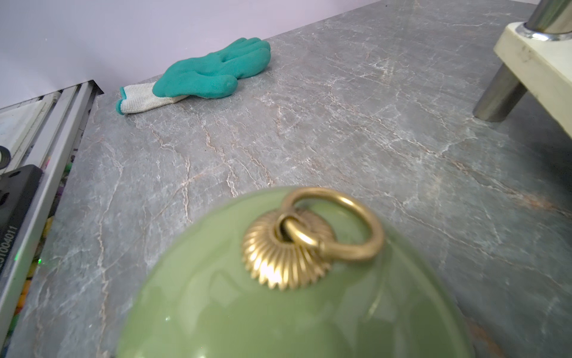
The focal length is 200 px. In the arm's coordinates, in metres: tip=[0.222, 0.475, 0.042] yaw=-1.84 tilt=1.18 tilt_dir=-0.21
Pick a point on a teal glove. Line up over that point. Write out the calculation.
Teal glove: at (207, 76)
Going straight down, the gripper lands at: (296, 302)
Error right in the image ≈ -0.110 m
Error up in the image ≈ 0.241 m
Image right, in the arm's axes = (cos(yaw), sin(yaw)) = (cos(-1.84), sin(-1.84)) = (-0.266, -0.964)
Image up, in the arm's axes = (-sin(yaw), cos(yaw)) = (0.964, -0.266)
Move = error right * image right + error up * image up = -0.110 * (-0.266, -0.964) + 0.241 * (0.964, -0.266) = (0.262, 0.042) m
Goal = tip + move = (0.222, 0.475) + (0.262, 0.042) = (0.484, 0.517) m
Distance to move = sqrt(0.262^2 + 0.042^2) = 0.265 m
Lined up to begin with (within 0.02 m)? 0.265 >= 0.02, so no
